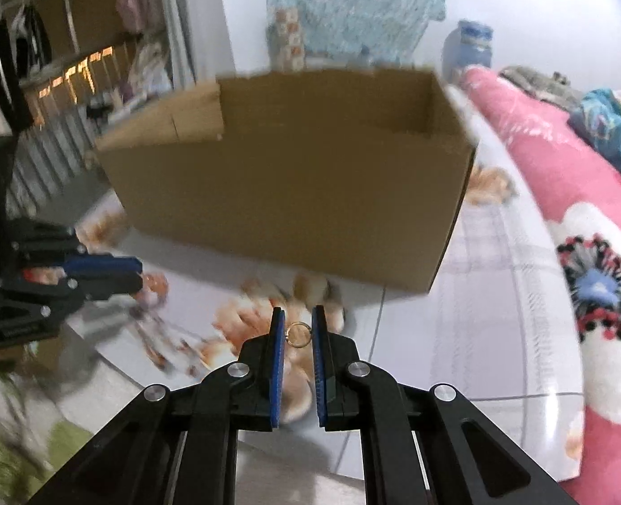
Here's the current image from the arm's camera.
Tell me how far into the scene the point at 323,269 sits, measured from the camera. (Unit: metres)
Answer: 0.211 m
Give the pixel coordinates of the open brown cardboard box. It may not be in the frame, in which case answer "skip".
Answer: 295,170
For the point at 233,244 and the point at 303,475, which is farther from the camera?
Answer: The point at 233,244
